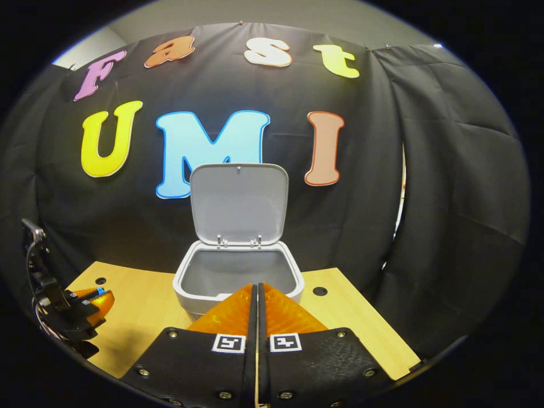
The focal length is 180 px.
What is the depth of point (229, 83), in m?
0.46
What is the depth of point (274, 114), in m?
0.51
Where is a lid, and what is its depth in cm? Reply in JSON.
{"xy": [239, 190], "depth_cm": 34.6}
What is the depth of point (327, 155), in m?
0.57
